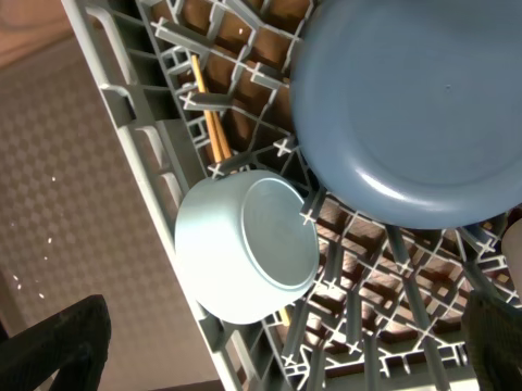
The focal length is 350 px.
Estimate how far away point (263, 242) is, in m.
0.235
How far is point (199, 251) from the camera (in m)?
0.231
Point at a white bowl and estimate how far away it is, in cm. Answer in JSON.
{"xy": [247, 243], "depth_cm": 22.5}
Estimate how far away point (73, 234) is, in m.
0.401
